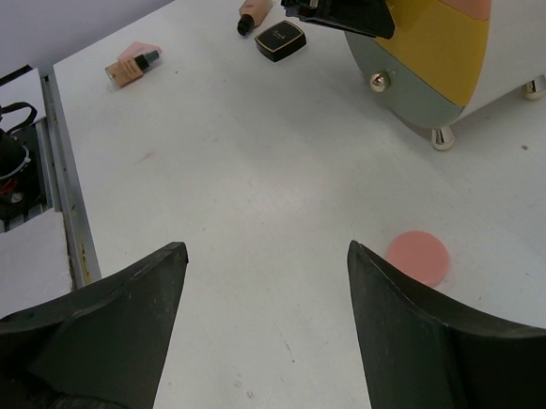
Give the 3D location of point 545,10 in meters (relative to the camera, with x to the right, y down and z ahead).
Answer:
(0.210, -0.149, 0.278)

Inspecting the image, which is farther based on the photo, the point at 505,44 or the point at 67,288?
the point at 67,288

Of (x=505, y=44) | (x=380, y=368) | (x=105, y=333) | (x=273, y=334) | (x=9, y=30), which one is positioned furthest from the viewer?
(x=9, y=30)

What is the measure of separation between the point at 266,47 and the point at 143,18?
366 millimetres

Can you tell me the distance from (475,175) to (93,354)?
40.3cm

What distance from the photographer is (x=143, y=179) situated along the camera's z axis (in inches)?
20.19

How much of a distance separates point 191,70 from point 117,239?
320mm

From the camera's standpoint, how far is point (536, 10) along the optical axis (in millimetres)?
275

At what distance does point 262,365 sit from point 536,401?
1.043 feet

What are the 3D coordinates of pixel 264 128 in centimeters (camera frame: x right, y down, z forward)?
(-1.1, -10.4, 50.6)

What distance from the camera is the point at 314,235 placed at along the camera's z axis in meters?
0.40

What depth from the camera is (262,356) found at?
0.34 metres

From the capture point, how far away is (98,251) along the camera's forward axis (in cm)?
46.3

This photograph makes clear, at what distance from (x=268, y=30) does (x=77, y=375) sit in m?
0.62

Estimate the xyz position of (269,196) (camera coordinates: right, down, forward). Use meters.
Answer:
(-0.004, -0.010, 0.441)

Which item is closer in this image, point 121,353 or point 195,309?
point 121,353

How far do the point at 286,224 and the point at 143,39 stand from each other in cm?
54.3

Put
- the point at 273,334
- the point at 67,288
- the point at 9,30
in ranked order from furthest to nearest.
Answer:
the point at 9,30 > the point at 67,288 > the point at 273,334

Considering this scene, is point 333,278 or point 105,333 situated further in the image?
point 333,278

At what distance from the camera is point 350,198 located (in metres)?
0.41

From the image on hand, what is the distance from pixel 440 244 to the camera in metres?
0.34

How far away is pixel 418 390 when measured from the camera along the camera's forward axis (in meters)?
0.07

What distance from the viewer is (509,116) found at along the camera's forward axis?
414 mm
